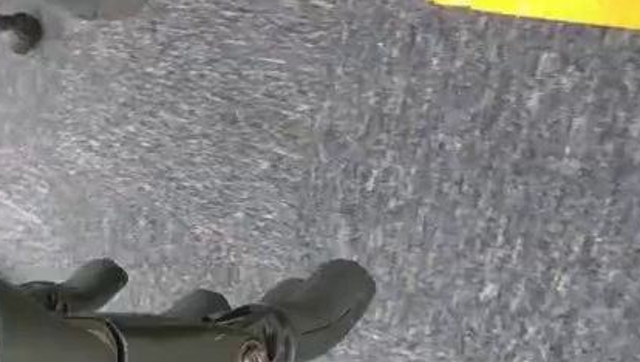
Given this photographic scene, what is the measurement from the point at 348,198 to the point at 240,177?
0.576 feet

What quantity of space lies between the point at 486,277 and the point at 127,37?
655mm

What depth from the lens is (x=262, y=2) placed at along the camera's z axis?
2.996 ft

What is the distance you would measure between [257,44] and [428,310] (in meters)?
0.41

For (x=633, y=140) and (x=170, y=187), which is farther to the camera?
(x=170, y=187)

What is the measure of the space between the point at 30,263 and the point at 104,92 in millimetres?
423

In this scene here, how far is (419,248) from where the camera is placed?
2.713 ft

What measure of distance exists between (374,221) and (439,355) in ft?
0.58

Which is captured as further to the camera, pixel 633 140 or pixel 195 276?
pixel 195 276

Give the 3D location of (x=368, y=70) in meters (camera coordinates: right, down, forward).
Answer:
(0.054, -0.132, 0.841)

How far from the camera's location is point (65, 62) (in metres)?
1.15

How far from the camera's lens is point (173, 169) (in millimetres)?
1028

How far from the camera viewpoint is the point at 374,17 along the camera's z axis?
831 millimetres

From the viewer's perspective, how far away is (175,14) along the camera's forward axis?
99.8cm

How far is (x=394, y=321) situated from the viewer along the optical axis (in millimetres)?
851

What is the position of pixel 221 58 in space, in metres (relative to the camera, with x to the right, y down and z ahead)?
(-0.142, -0.175, 0.957)

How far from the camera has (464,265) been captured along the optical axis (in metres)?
0.80

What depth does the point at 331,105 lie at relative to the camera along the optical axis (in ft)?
2.86

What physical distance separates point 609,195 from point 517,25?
0.20 m

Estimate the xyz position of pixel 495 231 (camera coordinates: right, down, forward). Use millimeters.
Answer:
(187, 56, 778)
